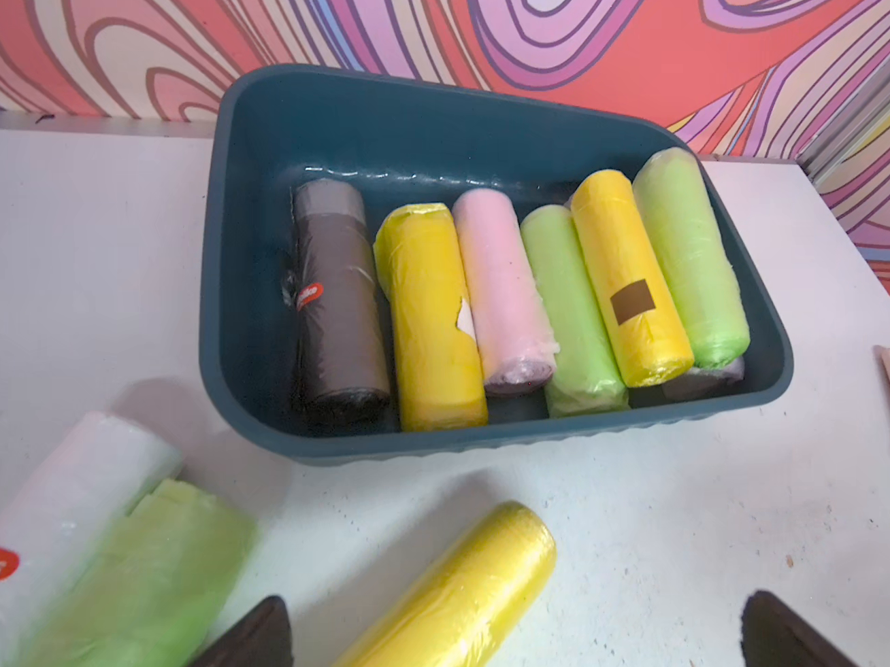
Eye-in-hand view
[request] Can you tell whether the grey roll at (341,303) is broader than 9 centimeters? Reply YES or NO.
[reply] NO.
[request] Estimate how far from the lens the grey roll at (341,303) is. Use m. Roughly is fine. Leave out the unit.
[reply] 0.26
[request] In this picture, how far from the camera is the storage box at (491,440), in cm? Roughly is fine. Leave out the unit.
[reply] 22
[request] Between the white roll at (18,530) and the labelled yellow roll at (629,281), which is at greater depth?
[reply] labelled yellow roll
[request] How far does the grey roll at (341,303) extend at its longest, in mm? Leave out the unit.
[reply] 151
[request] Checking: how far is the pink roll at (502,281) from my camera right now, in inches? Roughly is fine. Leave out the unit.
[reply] 11
